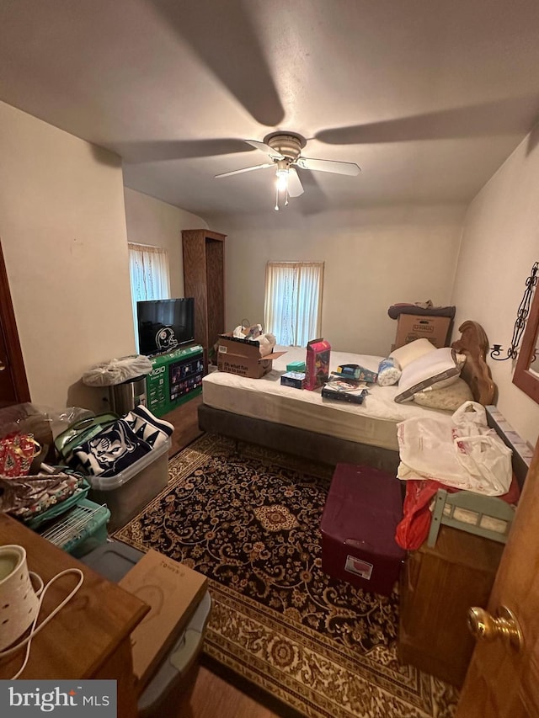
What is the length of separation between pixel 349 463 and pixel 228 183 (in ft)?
9.25

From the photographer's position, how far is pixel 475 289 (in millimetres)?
2516

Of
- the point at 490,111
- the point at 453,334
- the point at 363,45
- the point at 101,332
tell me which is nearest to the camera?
the point at 363,45

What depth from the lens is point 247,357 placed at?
2568 mm

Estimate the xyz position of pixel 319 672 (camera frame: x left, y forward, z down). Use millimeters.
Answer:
(-205, 1179, 1285)

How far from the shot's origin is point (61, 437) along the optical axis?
1.79 metres

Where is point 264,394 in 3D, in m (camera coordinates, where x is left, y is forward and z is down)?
(0.04, 2.33, 0.29)

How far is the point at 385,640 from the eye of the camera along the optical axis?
129cm

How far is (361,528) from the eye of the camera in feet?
4.75

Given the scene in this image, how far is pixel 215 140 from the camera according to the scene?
2.06 m

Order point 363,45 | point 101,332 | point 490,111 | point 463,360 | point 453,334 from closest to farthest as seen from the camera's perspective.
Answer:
point 363,45
point 490,111
point 463,360
point 101,332
point 453,334

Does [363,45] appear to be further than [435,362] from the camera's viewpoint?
No

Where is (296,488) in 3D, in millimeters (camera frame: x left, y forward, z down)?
(-206, 2174, 978)

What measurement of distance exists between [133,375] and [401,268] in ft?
11.1

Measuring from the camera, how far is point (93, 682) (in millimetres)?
544

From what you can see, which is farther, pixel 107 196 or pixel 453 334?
pixel 453 334

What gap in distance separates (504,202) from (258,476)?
8.99 ft

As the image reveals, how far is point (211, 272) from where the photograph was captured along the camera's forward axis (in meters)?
4.52

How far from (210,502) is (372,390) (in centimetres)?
151

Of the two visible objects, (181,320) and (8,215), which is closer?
(8,215)

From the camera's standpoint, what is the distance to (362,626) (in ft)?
4.39

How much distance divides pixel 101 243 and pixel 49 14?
143 cm

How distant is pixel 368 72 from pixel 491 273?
62.4 inches
